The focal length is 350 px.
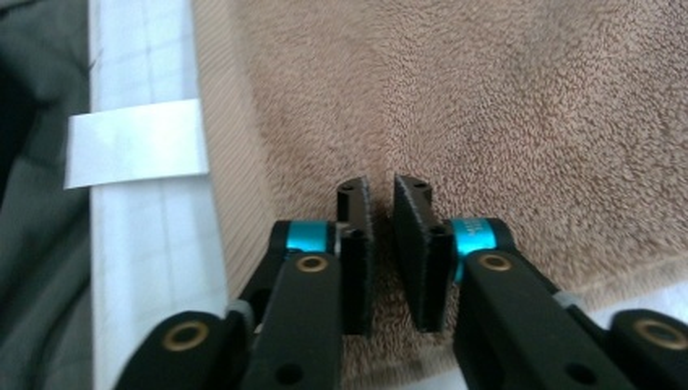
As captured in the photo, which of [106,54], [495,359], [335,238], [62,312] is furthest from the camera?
[62,312]

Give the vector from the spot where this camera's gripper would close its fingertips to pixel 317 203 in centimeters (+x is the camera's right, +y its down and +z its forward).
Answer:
(-1.7, -0.6, 0.0)

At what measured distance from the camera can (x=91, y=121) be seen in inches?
5.61

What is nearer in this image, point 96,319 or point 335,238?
point 335,238

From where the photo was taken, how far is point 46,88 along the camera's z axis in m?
0.256

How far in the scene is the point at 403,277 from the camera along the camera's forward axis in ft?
0.307

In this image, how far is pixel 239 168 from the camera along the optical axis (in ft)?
0.380

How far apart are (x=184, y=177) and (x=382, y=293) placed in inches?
3.21

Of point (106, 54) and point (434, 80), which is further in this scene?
point (106, 54)

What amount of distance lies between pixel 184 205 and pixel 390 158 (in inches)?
2.93

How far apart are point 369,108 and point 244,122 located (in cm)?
4.7

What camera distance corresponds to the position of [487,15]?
146 mm

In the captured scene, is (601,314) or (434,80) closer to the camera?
(601,314)

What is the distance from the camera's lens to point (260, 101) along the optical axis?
0.446 feet

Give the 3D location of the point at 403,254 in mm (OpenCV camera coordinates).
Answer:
(16, 15, 93)

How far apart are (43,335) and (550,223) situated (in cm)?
24.0

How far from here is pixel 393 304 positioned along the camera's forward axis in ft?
0.318

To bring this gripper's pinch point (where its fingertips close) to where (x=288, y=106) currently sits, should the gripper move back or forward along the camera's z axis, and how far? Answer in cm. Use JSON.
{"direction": "forward", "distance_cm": 2.3}

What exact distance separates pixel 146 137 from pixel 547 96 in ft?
0.492

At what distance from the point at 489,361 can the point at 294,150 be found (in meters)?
0.088

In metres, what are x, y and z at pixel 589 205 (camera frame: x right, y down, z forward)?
(0.072, 0.003, 0.102)

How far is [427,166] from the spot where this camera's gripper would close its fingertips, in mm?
27

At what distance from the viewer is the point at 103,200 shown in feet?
0.420

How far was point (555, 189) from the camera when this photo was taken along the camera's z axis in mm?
107

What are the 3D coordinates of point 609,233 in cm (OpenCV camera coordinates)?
(7.5, 1.0, 9.8)

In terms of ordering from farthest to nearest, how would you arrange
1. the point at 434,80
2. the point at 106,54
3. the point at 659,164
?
1. the point at 106,54
2. the point at 434,80
3. the point at 659,164

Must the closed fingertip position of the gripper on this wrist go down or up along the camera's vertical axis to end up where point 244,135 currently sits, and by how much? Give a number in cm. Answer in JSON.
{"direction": "up", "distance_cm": 2.9}
